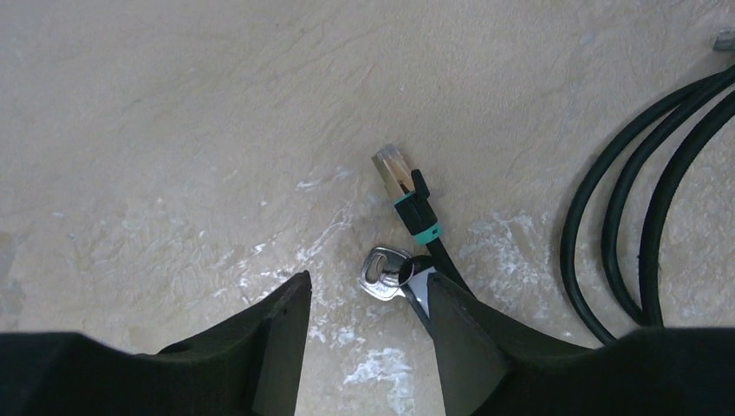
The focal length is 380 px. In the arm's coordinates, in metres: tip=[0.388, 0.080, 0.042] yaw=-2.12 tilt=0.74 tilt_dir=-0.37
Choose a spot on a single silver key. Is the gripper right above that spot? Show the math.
Single silver key: pixel (379, 264)
Going straight down, the gripper lands at: (379, 264)
Offset right in the image: about 0.000 m
Offset up in the image: about 0.000 m
Image right, in the arm's axes = (cos(yaw), sin(yaw)) = (cos(-2.12), sin(-2.12)) = (-0.522, -0.853)
Image up, in the arm's axes = (-sin(yaw), cos(yaw)) = (0.853, -0.522)
Move = offset right * image right + offset up * image up = 0.000 * (-0.522, -0.853) + 0.000 * (0.853, -0.522) = (0.000, 0.000) m
Target = tip + move = (0.388, 0.080) + (0.000, 0.000) = (0.388, 0.080) m
Distance to move = sqrt(0.000^2 + 0.000^2) = 0.000 m
Lined up (within 0.02 m)? 0.000 < 0.02, so yes
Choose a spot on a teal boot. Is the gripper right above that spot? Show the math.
Teal boot: pixel (407, 195)
Going straight down, the gripper lands at: (379, 264)
Offset right in the image: about 0.014 m
Offset up in the image: about 0.032 m
Image right, in the arm's axes = (cos(yaw), sin(yaw)) = (cos(-2.12), sin(-2.12)) = (-0.522, -0.853)
Image up, in the arm's axes = (-sin(yaw), cos(yaw)) = (0.853, -0.522)
Move = offset right * image right + offset up * image up = 0.014 * (-0.522, -0.853) + 0.032 * (0.853, -0.522) = (0.020, -0.029) m
Target = tip + move = (0.388, 0.080) + (0.020, -0.029) = (0.408, 0.051) m
Distance to move = sqrt(0.020^2 + (-0.029)^2) = 0.035 m
Lined up (within 0.02 m)? 0.035 >= 0.02, so no
